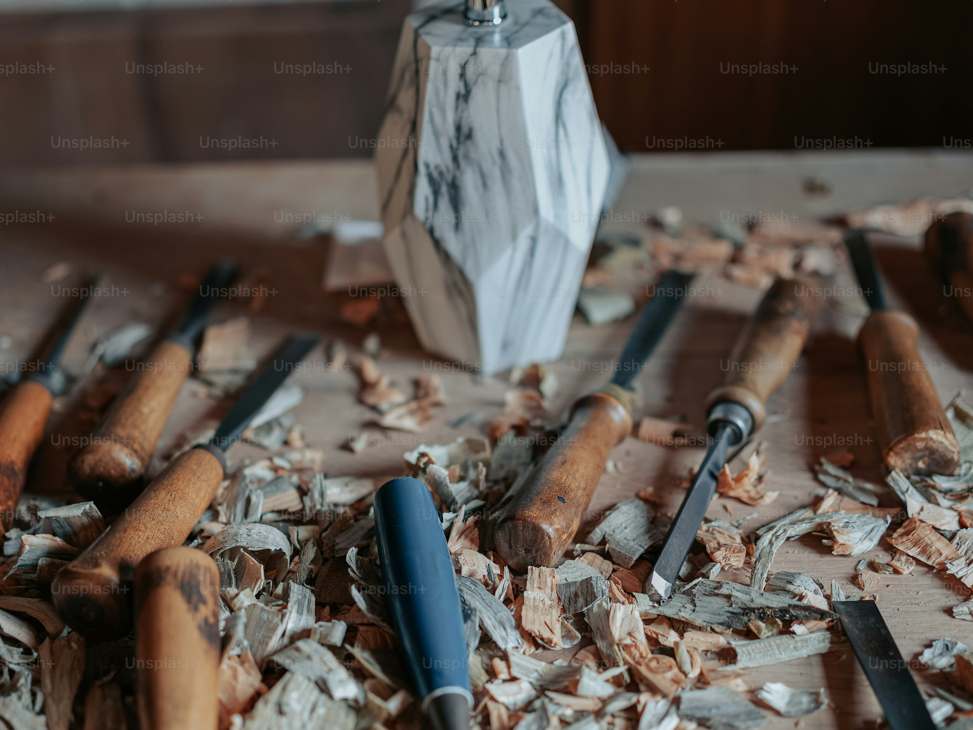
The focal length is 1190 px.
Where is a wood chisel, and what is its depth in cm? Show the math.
Pixel: (583, 446)
Opposite edges: (514, 568), (683, 274)
Apparent span = √((683 − 514)² + (568 − 274)²) = 339 px
Real span ≈ 16.4 cm
Distance from the camera = focal length × real span / apparent span = 1190 × 16.4 / 339 = 57.6 cm
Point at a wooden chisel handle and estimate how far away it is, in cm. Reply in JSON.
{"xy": [179, 685], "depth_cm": 46.4}
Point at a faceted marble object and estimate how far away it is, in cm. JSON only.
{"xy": [490, 181], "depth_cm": 62.6}
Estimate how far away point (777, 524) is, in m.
0.58
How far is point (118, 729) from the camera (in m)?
0.49
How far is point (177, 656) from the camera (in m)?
0.47
